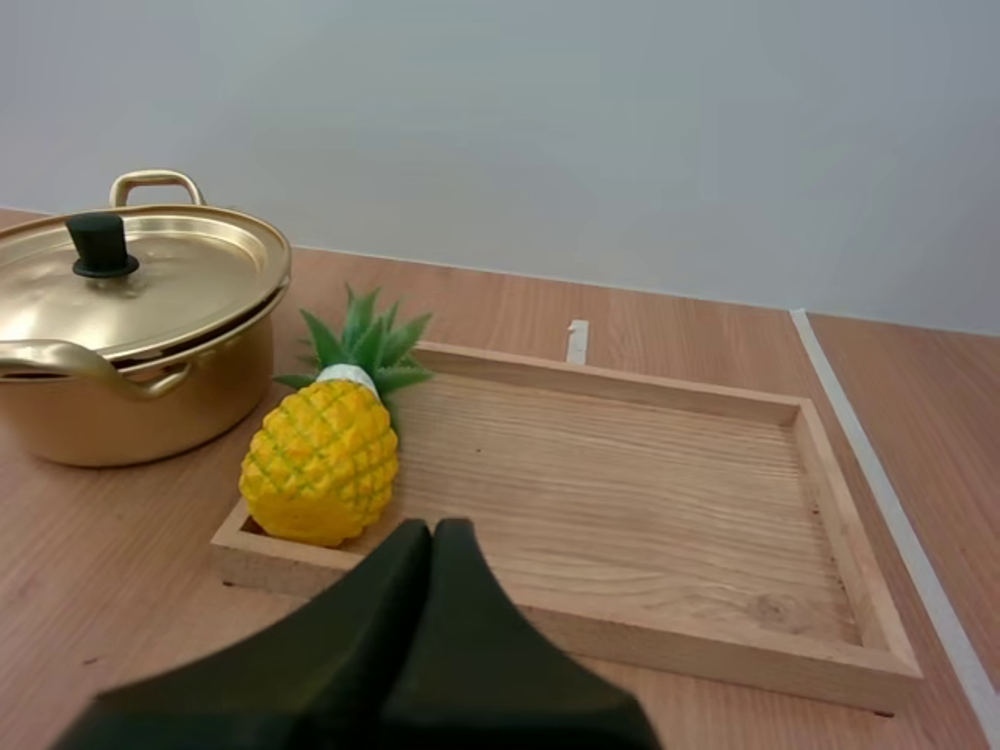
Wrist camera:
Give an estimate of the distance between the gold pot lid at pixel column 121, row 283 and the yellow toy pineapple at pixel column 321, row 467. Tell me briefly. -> 155 mm
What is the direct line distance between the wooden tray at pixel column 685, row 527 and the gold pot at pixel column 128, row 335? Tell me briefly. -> Just about 259 mm.
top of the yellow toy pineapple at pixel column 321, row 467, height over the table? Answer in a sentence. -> It reaches 68 mm.
